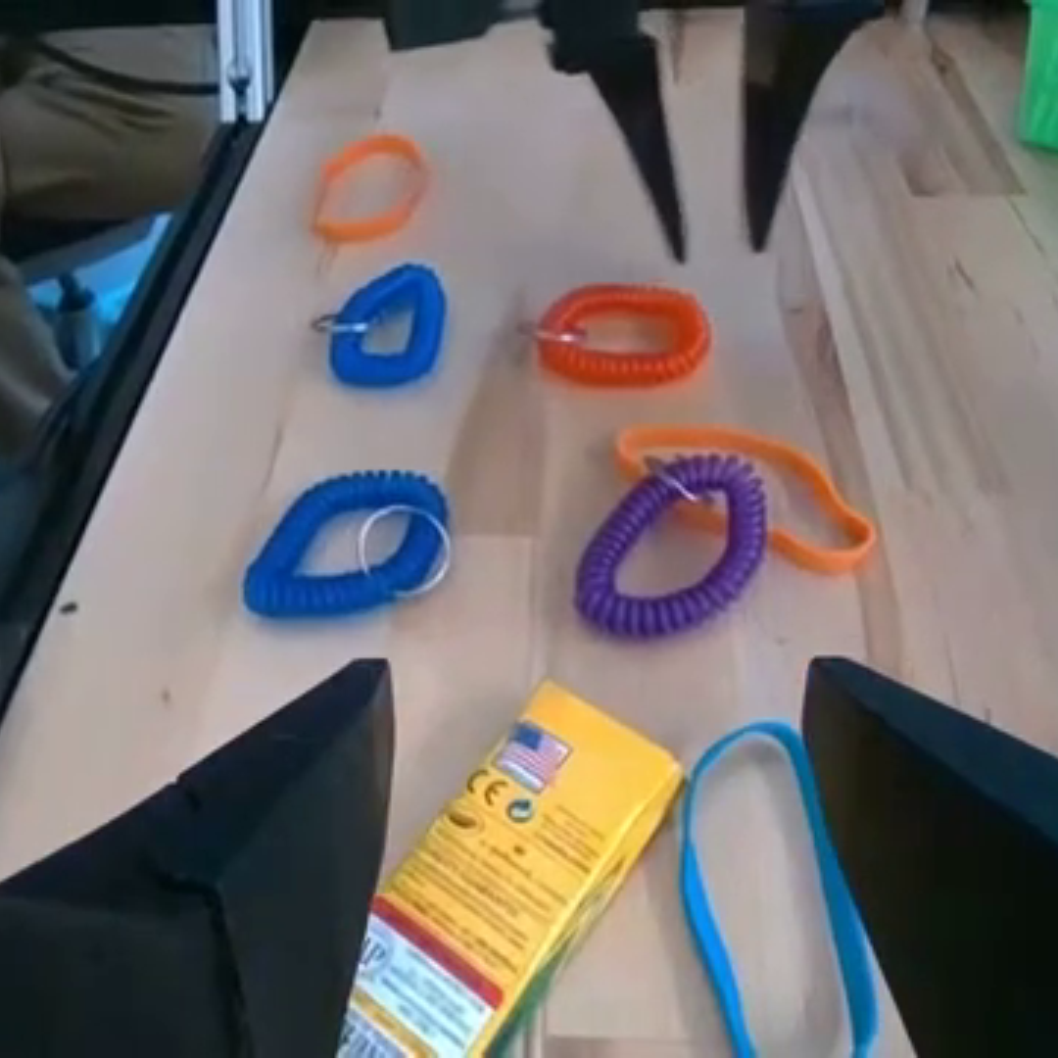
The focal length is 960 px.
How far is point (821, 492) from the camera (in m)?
0.27
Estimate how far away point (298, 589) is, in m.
0.25
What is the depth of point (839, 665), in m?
0.10
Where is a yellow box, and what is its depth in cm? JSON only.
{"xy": [506, 862], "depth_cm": 19.4}
